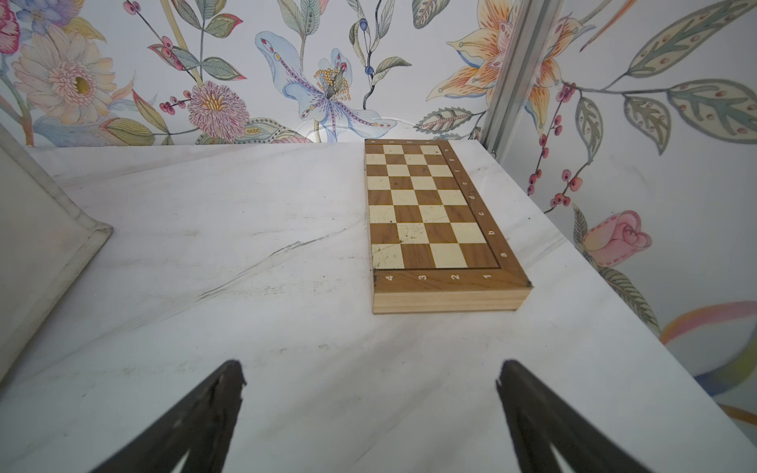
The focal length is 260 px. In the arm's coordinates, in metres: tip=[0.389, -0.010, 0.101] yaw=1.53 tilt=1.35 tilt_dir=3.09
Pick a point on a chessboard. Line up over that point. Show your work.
Chessboard: at (442, 258)
Spot straight below the gripper: (364, 452)
Error right in the picture ≈ 0.061 m
Error up in the picture ≈ 0.114 m
Picture right, in the arm's axes = (cos(yaw), sin(yaw)) = (cos(1.53), sin(1.53)) = (0.041, 0.999)
Picture up, in the arm's axes = (-sin(yaw), cos(yaw)) = (-0.999, 0.041)
Move = error right * picture right + error up * picture up = 0.061 * (0.041, 0.999) + 0.114 * (-0.999, 0.041) = (-0.111, 0.066) m
Target = tip + move = (0.389, -0.010) + (-0.111, 0.066) = (0.278, 0.056) m
Distance to move = sqrt((-0.111)^2 + 0.066^2) = 0.129 m
Already lined up (within 0.02 m)? 0.129 >= 0.02, so no
